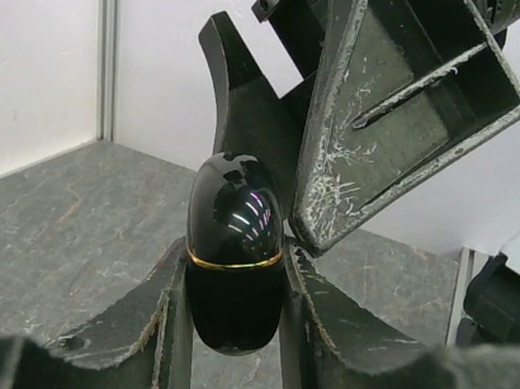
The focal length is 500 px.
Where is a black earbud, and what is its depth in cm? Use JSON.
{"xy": [234, 274], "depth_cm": 11.1}
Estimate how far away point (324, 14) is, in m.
0.193
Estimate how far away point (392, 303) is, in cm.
65.2
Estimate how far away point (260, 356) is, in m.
0.536
